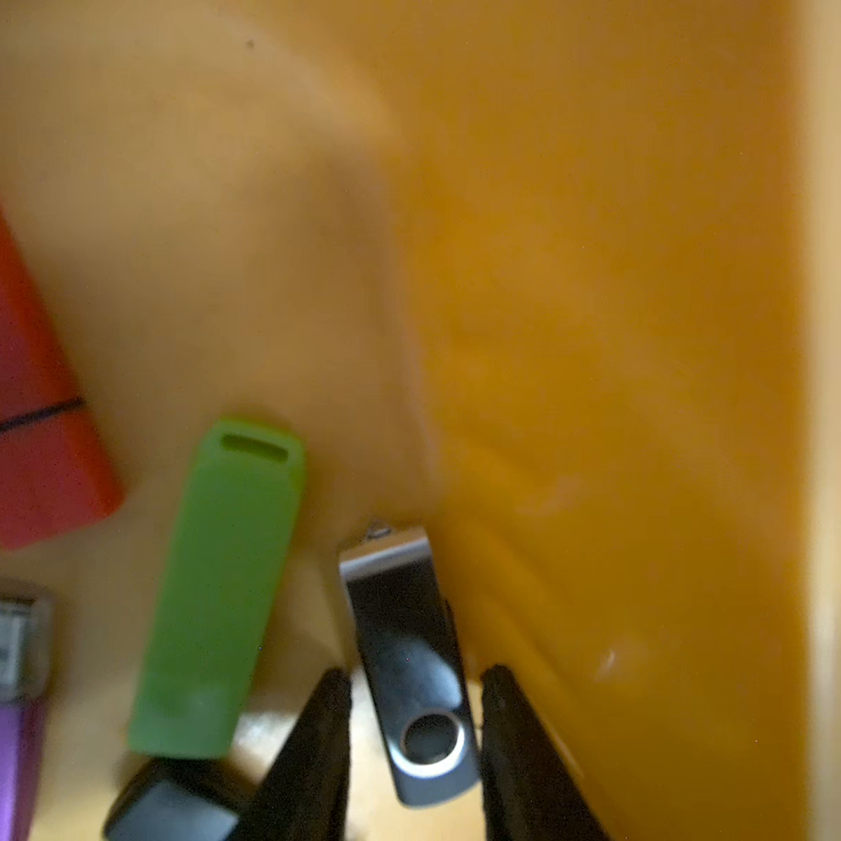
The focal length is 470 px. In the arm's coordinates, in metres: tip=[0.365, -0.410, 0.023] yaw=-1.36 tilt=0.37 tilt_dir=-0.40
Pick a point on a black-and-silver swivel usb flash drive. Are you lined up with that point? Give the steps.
Black-and-silver swivel usb flash drive: pixel (405, 640)
Where the gripper would land: (431, 687)
Offset right in the image ~ -0.006 m
Offset up in the image ~ 0.012 m
Image right, in the arm's axes = (cos(yaw), sin(yaw)) = (cos(-1.36), sin(-1.36)) = (0.209, -0.978)
Image up, in the arm's axes = (-sin(yaw), cos(yaw)) = (0.978, 0.209)
Move = offset right * image right + offset up * image up = -0.006 * (0.209, -0.978) + 0.012 * (0.978, 0.209) = (0.010, 0.008) m
New position = tip + move = (0.365, -0.410) + (0.010, 0.008) = (0.375, -0.402) m
Distance to move = sqrt(0.010**2 + 0.008**2) = 0.013 m
Lined up (within 0.02 m)? 0.013 < 0.02, so yes
